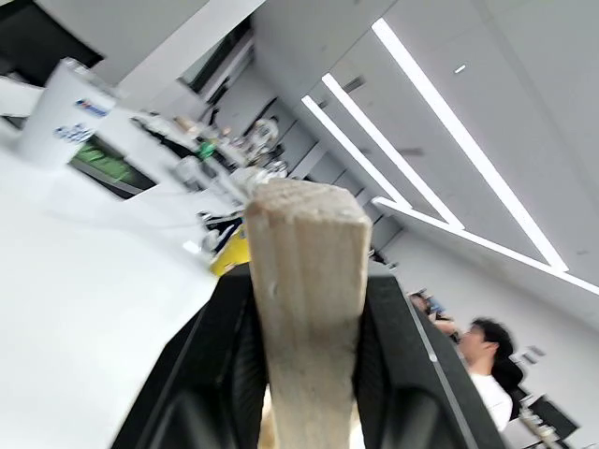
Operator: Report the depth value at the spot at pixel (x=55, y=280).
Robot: 31.6 cm or so.
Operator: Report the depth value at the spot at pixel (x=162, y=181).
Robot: 85.5 cm or so.
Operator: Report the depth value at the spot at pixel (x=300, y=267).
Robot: 6.1 cm or so.
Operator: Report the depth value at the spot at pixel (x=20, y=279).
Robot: 28.6 cm or so.
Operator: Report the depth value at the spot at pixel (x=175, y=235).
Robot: 62.8 cm or so.
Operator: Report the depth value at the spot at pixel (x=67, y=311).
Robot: 29.8 cm or so.
